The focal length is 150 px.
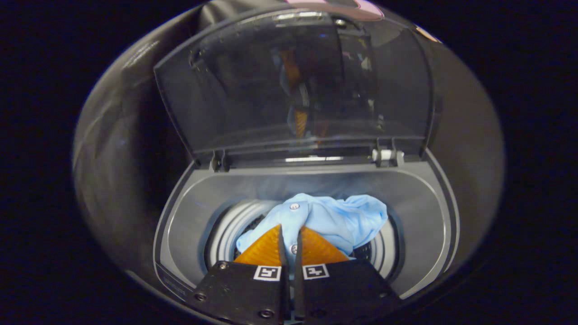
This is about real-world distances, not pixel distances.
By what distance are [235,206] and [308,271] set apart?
0.683ft

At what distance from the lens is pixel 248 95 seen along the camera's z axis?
0.148 m

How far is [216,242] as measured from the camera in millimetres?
188

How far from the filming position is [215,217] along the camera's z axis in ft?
0.715

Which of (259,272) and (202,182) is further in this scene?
(202,182)

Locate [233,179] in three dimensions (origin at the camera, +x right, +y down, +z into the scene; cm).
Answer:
(-9.3, 2.1, 21.8)

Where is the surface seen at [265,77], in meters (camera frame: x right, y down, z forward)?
(-0.030, -0.112, 0.129)

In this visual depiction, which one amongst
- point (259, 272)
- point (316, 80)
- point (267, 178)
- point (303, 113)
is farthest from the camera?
point (267, 178)

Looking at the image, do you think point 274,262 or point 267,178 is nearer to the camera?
point 274,262

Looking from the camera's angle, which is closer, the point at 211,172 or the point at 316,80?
the point at 316,80

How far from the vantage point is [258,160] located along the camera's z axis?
0.751 feet

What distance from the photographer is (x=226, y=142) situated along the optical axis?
21.4 centimetres

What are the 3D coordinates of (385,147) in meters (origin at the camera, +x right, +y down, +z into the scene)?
(0.131, -0.033, 0.178)

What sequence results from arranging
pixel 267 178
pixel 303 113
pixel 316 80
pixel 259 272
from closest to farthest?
pixel 259 272
pixel 316 80
pixel 303 113
pixel 267 178

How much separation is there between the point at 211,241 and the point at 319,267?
206 mm

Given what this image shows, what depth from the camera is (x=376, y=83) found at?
0.392 feet

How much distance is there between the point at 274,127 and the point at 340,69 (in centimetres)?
11.7

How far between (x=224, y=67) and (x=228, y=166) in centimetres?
17.1

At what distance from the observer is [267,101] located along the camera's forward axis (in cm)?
15.5

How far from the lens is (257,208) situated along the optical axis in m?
0.237

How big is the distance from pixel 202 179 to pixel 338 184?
214 millimetres

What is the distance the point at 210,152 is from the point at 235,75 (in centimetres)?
16.1

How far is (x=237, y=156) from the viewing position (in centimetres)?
23.0
